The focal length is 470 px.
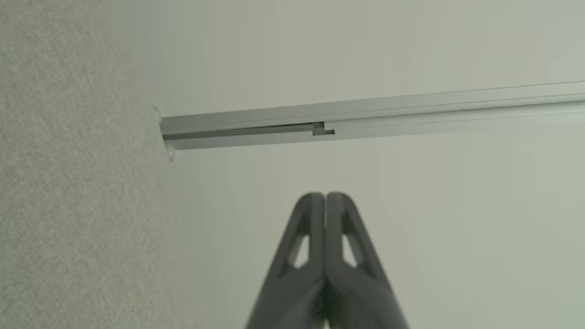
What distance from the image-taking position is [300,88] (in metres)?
0.700

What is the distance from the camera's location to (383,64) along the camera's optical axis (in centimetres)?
66.9

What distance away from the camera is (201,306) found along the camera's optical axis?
1.473ft

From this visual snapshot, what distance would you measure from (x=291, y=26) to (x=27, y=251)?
1.685ft

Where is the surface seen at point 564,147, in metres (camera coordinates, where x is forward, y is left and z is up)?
(0.651, -0.402, 0.026)

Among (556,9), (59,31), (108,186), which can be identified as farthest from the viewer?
(556,9)

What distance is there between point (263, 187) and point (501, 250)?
40.8cm

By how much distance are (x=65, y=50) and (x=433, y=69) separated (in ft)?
1.689

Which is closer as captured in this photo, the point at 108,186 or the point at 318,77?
the point at 108,186

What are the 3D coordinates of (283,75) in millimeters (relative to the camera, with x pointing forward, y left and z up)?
(696, 14, 132)

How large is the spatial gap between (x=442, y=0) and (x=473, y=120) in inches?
6.76

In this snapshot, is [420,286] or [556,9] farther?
[420,286]

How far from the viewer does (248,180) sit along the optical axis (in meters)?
0.772

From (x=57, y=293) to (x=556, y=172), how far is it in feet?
2.203

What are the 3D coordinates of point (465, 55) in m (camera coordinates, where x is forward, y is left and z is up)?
(0.647, -0.247, 0.156)

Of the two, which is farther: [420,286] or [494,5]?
[420,286]

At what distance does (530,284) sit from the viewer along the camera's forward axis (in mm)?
742

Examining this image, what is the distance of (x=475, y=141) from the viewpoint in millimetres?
675

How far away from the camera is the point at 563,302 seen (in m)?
0.747

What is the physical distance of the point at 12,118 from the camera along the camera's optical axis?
0.745ft

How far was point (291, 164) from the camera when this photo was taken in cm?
75.5

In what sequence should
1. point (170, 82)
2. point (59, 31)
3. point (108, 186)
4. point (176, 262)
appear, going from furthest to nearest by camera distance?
1. point (170, 82)
2. point (176, 262)
3. point (108, 186)
4. point (59, 31)

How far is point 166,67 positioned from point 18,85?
49.3cm
